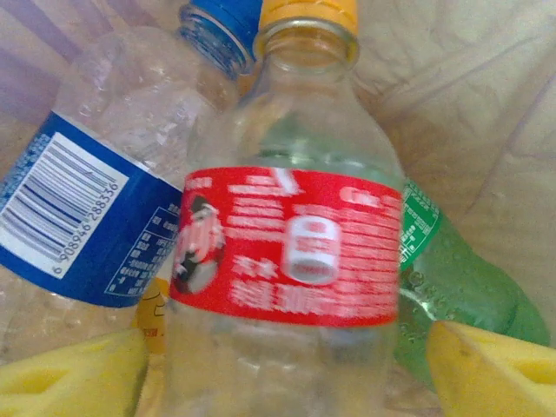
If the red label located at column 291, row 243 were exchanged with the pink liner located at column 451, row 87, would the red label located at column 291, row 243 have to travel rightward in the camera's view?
yes
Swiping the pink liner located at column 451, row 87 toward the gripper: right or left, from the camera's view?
left
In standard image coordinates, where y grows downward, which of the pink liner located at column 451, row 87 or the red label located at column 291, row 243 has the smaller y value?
the pink liner
